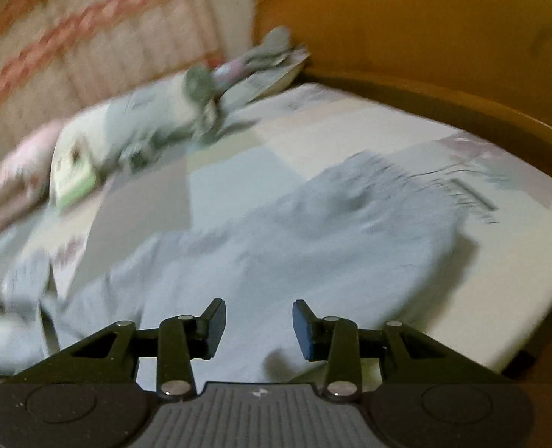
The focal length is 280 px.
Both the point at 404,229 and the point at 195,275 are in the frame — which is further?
the point at 195,275

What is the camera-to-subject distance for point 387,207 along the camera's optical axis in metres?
0.24

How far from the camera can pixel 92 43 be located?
1610mm

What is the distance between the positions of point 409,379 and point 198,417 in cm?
4.8

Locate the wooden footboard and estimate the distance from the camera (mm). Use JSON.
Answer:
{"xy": [421, 51], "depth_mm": 428}

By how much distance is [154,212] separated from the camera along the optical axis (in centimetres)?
46.0

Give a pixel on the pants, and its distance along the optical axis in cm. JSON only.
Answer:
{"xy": [307, 246], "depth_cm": 27.3}

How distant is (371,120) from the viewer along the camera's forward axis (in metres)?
0.53

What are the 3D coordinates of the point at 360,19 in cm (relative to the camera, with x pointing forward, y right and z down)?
(54.7, 21.7, -51.5)

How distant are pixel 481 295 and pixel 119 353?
24.7cm

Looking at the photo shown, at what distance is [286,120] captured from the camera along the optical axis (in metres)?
0.65

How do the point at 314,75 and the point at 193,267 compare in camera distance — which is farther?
the point at 314,75

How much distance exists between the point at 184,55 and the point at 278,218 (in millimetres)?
2334

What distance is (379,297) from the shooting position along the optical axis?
17.7 cm

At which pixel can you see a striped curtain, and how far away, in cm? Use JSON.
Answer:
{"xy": [80, 38], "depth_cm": 153.6}

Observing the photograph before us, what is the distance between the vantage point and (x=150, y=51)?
1.86 meters

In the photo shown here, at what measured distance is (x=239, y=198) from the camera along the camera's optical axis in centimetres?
40.7

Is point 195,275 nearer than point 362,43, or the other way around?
point 195,275

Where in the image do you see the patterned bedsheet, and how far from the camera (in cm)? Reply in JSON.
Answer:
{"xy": [504, 246], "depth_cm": 20.7}

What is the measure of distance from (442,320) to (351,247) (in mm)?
103

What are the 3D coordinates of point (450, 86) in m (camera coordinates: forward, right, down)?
(0.401, 0.321, -0.258)
